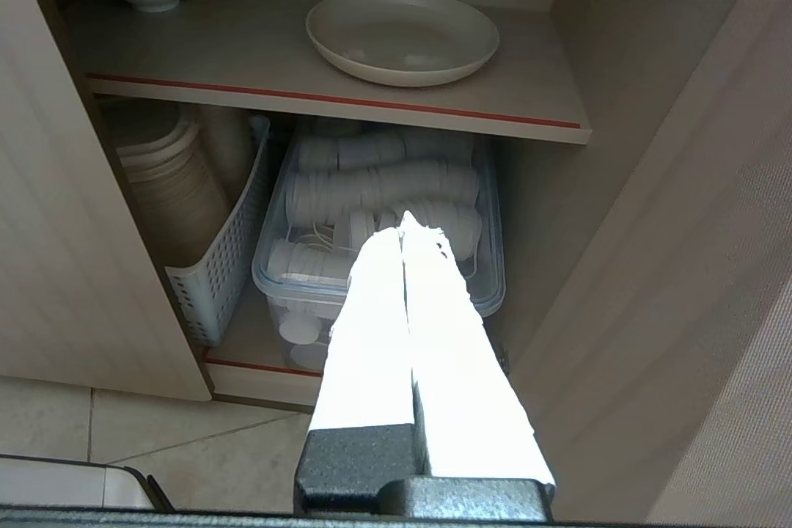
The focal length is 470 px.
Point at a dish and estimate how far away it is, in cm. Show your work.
Pixel: (401, 42)
Opposite edges: (313, 43), (498, 43)
Apparent size = 498 - 313 = 185 px
Real size ≈ 19.1 cm
Depth = focal length * real size / apparent size = 470 * 19.1 / 185 = 48.5 cm
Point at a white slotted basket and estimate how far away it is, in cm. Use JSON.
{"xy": [209, 283], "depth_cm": 63.5}
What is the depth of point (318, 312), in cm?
59.5
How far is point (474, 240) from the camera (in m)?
0.642
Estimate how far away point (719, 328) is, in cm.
24.8
